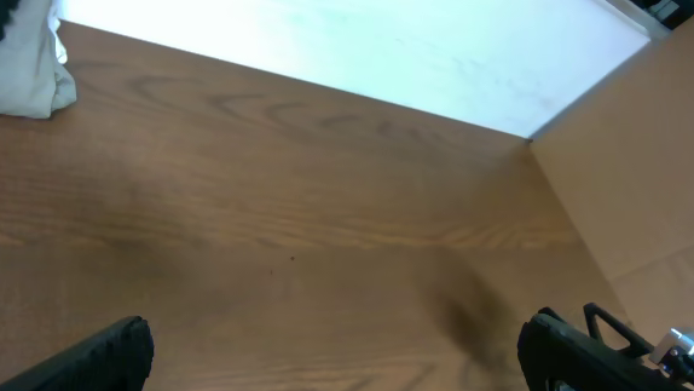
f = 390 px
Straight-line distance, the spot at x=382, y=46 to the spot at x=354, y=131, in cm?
16.4 centimetres

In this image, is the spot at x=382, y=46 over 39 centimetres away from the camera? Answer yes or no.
yes

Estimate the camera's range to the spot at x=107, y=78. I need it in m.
0.532 metres

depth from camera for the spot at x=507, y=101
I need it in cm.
96.1 centimetres

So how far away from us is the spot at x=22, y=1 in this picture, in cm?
43.0 centimetres

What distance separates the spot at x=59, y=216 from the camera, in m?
0.408 metres

